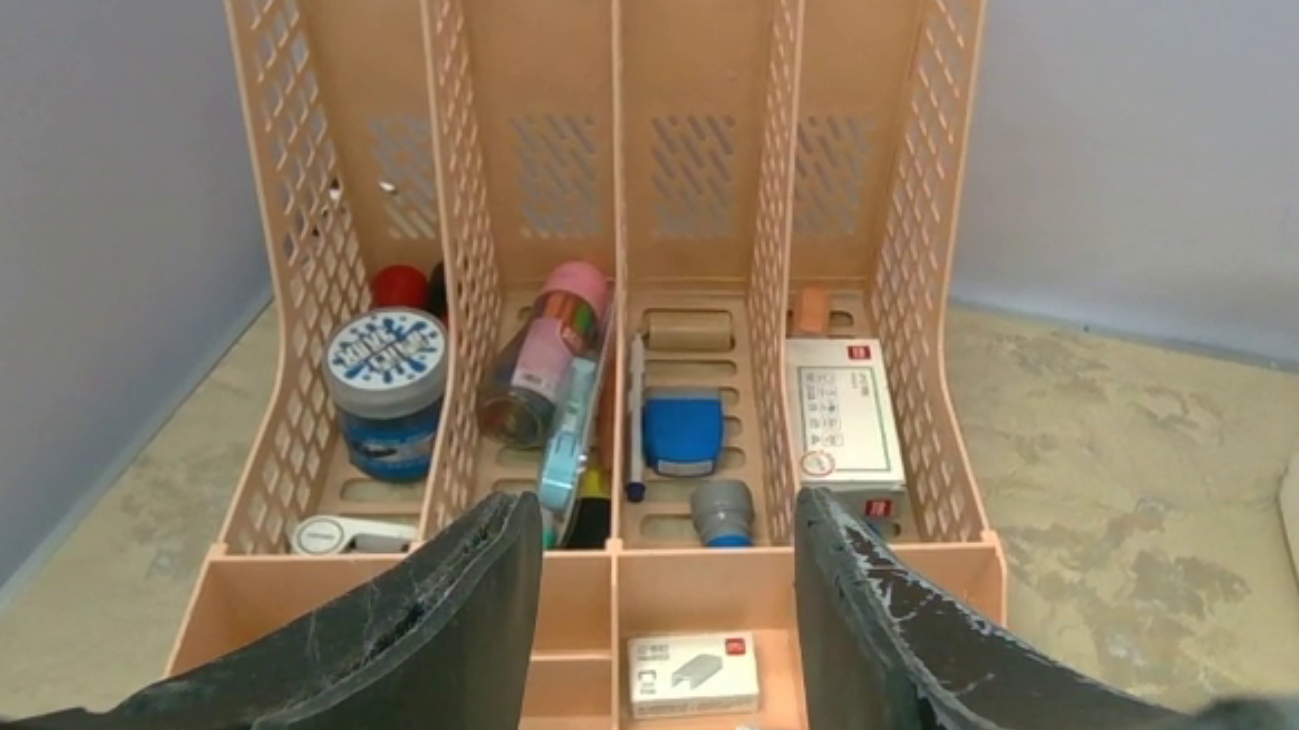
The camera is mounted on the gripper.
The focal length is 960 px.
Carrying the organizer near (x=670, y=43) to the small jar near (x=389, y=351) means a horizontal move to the left in the frame.
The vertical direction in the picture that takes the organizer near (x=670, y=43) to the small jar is down.
